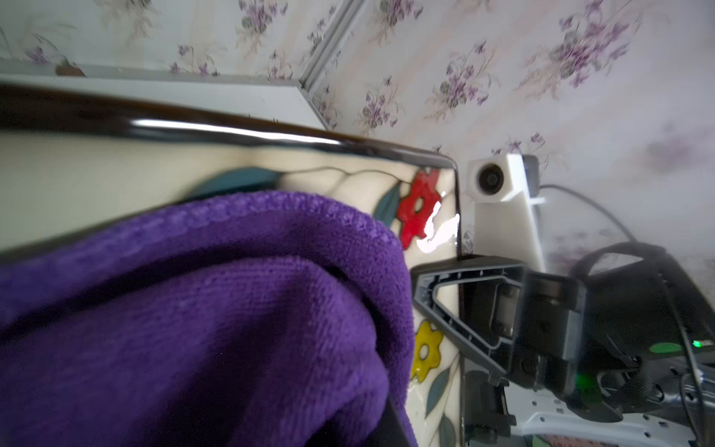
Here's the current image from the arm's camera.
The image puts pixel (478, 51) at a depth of 54.5 cm.
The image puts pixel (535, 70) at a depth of 50.6 cm.
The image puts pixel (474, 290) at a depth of 16.2 cm.
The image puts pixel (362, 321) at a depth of 6.8 cm.
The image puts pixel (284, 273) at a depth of 6.2 cm.
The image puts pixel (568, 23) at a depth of 46.1 cm.
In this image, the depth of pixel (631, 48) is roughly 43.1 cm.
